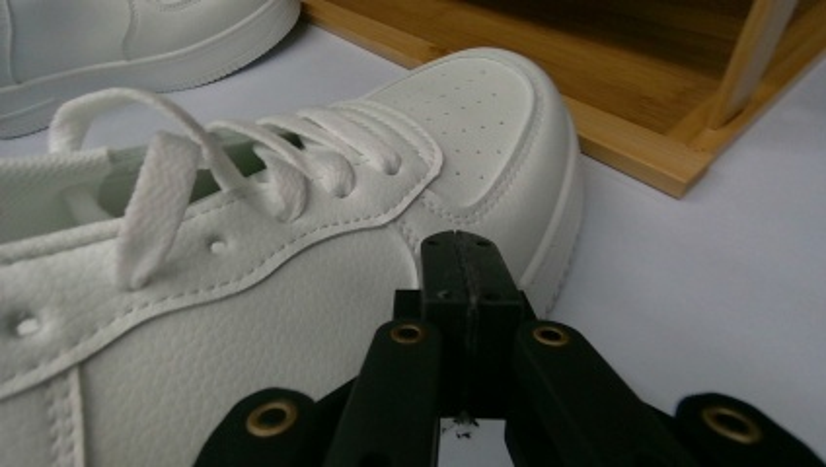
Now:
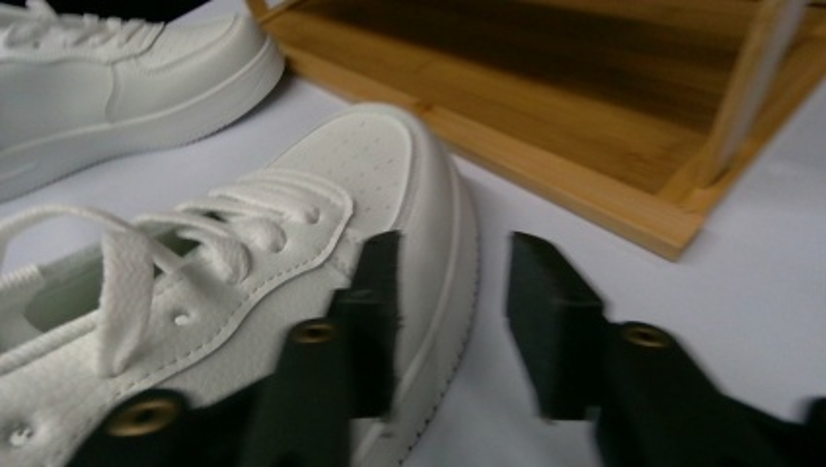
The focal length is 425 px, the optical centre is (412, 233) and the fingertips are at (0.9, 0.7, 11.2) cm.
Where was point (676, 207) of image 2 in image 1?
[686, 146]
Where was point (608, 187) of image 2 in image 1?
[619, 127]
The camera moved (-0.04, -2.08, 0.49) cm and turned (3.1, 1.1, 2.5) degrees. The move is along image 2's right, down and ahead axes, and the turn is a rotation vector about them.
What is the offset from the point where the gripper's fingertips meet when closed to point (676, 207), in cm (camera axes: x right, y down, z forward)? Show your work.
In image 1: (686, 146)
Lens distortion: small
Without the rotation = (686, 146) rotated by (-3.1, -1.1, -2.5) degrees = (668, 159)
Shift in y = 159 - 207 = -48 px
Pixels from centre = 159 - 233 = -74 px
Depth = (focal length × move down - pixels from centre × move ahead) / shift = (425 × (-2.08) - (-74) × 0.49) / (-48) = (-884 - (-36.26)) / (-48) = -847.74 / (-48) = 17.7 cm
Right of the camera = (x - centre x) × depth / focal length = (676 - 412) × 17.7 / 425 = 11.0 cm
Down from the camera = (y - centre y) × depth / focal length = (207 - 233) × 17.7 / 425 = -1.1 cm
From the fingertips = (right, down, depth) - fingertips = (11.0, -1.1, 17.7) - (0.9, 0.7, 11.2) = (10.1, -1.8, 6.5) cm
Between the fingers? no
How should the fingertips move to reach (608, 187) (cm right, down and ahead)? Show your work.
In image 1: (619, 127)
Lens distortion: small
Without the rotation = (619, 127) rotated by (-3.1, -1.1, -2.5) degrees = (602, 143)
Shift in y = 143 - 187 = -44 px
Pixels from centre = 143 - 233 = -90 px
Depth = (focal length × move down - pixels from centre × move ahead) / shift = (425 × (-2.08) - (-90) × 0.49) / (-44) = (-884 - (-44.1)) / (-44) = -839.9 / (-44) = 19.1 cm
Right of the camera = (x - centre x) × depth / focal length = (608 - 412) × 19.1 / 425 = 8.8 cm
Down from the camera = (y - centre y) × depth / focal length = (187 - 233) × 19.1 / 425 = -2.1 cm
From the fingertips = (right, down, depth) - fingertips = (8.8, -2.1, 19.1) - (0.9, 0.7, 11.2) = (7.9, -2.8, 7.9) cm
Between the fingers? no
